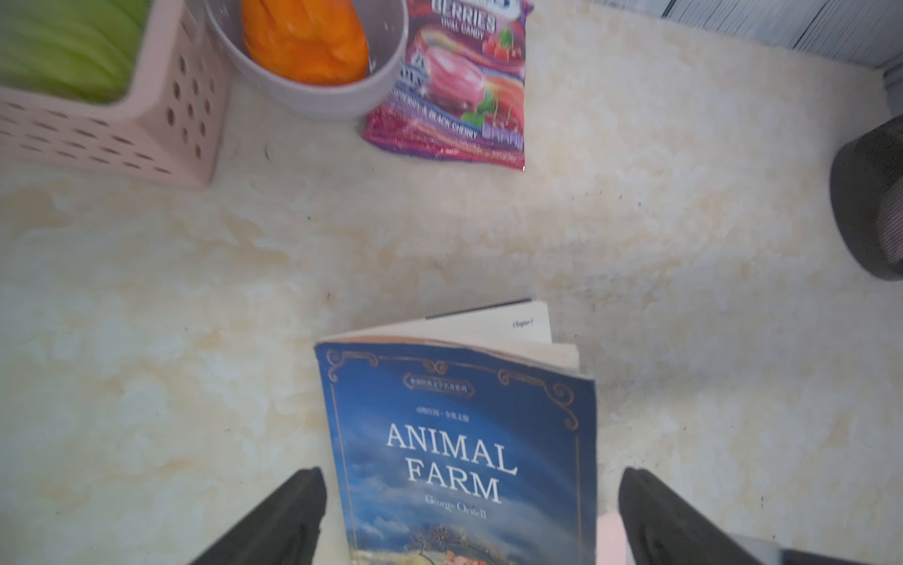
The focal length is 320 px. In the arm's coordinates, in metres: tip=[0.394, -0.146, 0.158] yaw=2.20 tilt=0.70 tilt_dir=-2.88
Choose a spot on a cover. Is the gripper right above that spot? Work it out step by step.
Cover: at (460, 456)
Where the gripper would land: (424, 428)
Error right in the image ~ 0.017 m
Error up in the image ~ -0.012 m
Image right, in the arm's axes = (cos(yaw), sin(yaw)) = (cos(2.20), sin(2.20)) = (-0.589, 0.808)
Image up, in the arm's axes = (-sin(yaw), cos(yaw)) = (-0.808, -0.589)
Move = error right * image right + error up * image up = 0.017 * (-0.589, 0.808) + (-0.012) * (-0.808, -0.589) = (0.000, 0.021) m
Target = tip + move = (0.394, -0.146) + (0.000, 0.021) = (0.394, -0.125) m
Length of the move = sqrt(0.000**2 + 0.021**2) = 0.021 m
Lined up (within 0.02 m)? 0.021 >= 0.02, so no
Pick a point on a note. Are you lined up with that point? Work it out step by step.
Note: at (608, 539)
Where the gripper would land: (424, 428)
Error right in the image ~ 0.169 m
Error up in the image ~ -0.109 m
Image right, in the arm's axes = (cos(yaw), sin(yaw)) = (cos(2.20), sin(2.20)) = (-0.589, 0.808)
Image up, in the arm's axes = (-sin(yaw), cos(yaw)) = (-0.808, -0.589)
Move = error right * image right + error up * image up = 0.169 * (-0.589, 0.808) + (-0.109) * (-0.808, -0.589) = (-0.011, 0.201) m
Target = tip + move = (0.394, -0.146) + (-0.011, 0.201) = (0.383, 0.055) m
Length of the move = sqrt((-0.011)**2 + 0.201**2) = 0.201 m
Lined up (within 0.02 m)? 0.201 >= 0.02, so no
